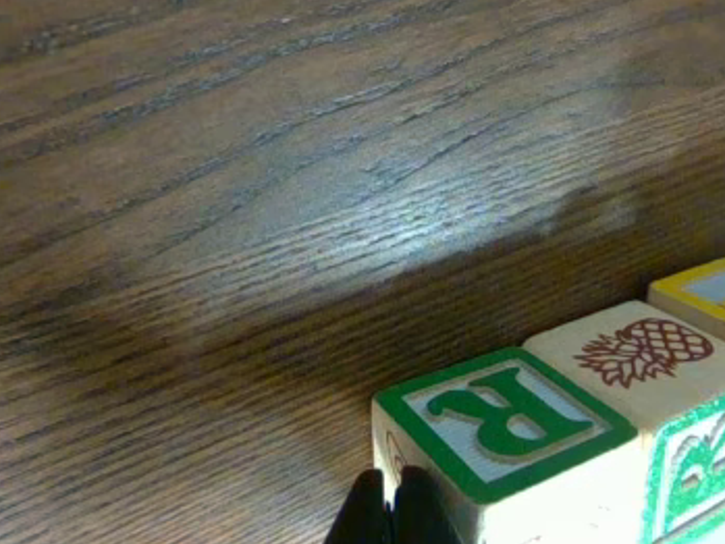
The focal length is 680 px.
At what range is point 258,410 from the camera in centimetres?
9.9

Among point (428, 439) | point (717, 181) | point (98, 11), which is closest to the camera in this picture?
point (98, 11)

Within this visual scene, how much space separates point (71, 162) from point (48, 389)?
0.03m

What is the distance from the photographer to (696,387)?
0.337ft

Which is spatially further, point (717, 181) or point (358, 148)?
point (717, 181)

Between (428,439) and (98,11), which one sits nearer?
(98,11)

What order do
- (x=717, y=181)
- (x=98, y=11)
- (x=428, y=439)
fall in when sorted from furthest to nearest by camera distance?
(x=717, y=181), (x=428, y=439), (x=98, y=11)

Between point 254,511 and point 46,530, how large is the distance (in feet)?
0.10

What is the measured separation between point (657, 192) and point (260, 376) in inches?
3.21

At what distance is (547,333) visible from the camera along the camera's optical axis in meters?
0.12

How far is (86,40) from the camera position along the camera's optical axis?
7.3 cm

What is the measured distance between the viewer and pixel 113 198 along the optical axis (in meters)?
0.08

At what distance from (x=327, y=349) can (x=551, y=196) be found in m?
0.05

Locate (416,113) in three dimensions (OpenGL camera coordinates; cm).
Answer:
(0.8, 2.2, -9.5)

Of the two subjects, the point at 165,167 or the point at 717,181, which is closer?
the point at 165,167

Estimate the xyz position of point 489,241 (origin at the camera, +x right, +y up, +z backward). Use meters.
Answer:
(0.021, 0.005, -0.109)

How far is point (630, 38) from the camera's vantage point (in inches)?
4.30

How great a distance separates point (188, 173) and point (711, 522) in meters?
0.10

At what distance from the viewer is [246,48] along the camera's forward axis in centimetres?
8.1

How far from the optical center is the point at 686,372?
0.348ft

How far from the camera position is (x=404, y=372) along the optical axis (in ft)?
0.36

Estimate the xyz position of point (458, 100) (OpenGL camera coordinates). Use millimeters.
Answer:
(14, 25, -97)
